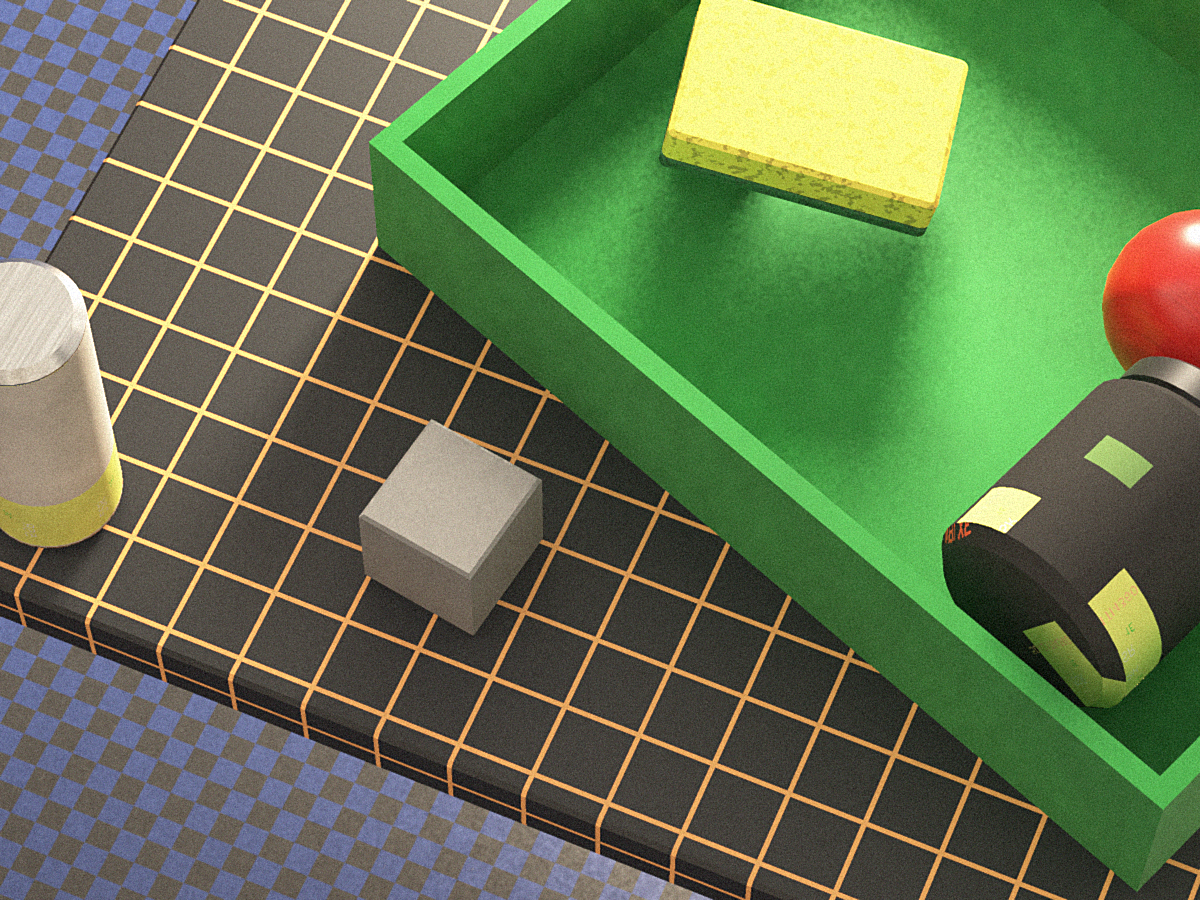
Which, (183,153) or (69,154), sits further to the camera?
(69,154)

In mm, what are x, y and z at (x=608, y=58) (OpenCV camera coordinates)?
(3, -160, 1599)

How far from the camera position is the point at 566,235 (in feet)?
5.146

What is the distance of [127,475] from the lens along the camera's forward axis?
4.981 ft

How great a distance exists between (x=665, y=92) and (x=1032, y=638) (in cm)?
30.3

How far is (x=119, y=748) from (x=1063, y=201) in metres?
0.793

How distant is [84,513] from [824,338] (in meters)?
0.299

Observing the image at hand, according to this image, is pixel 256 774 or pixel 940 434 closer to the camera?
pixel 940 434

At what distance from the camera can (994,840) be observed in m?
1.445

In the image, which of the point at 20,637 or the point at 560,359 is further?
the point at 20,637

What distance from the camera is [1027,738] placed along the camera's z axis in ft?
4.647

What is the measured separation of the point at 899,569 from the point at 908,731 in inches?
3.19

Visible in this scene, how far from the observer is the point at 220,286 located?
156.0 centimetres

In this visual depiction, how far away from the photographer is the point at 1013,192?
5.181 ft

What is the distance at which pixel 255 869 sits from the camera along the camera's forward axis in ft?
7.004

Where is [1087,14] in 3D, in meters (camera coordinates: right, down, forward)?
(0.202, -0.181, 1.622)

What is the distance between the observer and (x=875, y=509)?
150.9 centimetres
